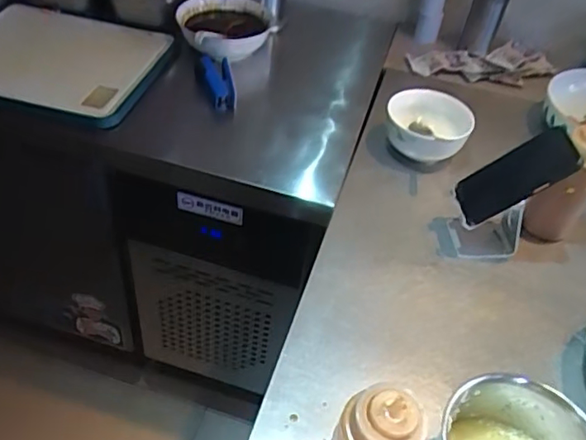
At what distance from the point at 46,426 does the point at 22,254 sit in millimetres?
469

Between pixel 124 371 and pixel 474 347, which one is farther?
pixel 124 371

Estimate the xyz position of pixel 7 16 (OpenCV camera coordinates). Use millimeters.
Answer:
(-519, -371, 1014)

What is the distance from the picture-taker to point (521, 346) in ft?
2.257

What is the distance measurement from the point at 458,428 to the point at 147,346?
0.811 m

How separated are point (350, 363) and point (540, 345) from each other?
234 millimetres

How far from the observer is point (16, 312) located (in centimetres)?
133.7

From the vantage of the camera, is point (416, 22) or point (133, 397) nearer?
point (416, 22)

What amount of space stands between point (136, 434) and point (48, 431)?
0.688 ft

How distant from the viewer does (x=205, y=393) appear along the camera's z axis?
4.538 feet

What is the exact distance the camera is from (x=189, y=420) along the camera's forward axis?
4.486 feet

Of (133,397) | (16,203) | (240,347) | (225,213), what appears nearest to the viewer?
(225,213)

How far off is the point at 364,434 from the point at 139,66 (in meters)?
0.803

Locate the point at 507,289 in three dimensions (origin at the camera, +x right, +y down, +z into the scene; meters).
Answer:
(0.275, 0.090, 0.750)

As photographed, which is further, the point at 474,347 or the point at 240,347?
the point at 240,347

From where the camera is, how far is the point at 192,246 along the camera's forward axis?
980 millimetres

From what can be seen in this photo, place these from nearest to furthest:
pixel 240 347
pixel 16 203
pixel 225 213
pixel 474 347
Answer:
pixel 474 347, pixel 225 213, pixel 16 203, pixel 240 347

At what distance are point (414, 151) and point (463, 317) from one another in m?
0.280

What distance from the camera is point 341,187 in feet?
2.780

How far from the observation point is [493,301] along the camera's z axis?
0.734 m

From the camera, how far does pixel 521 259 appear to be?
0.788 metres

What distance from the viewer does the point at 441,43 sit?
118.8cm

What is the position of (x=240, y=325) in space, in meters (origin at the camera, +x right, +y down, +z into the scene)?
(-0.103, 0.204, 1.101)
